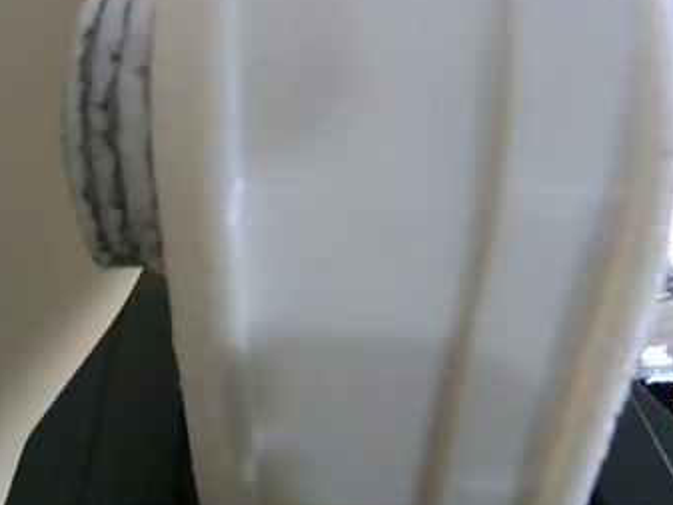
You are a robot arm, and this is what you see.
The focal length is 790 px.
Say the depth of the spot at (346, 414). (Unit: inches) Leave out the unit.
2.3
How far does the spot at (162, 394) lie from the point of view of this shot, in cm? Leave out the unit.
6.8
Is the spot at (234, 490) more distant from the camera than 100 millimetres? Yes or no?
No.
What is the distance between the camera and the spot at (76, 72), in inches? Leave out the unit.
2.3
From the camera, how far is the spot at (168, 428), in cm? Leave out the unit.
6.6
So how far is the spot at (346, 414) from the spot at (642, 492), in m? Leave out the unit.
0.026
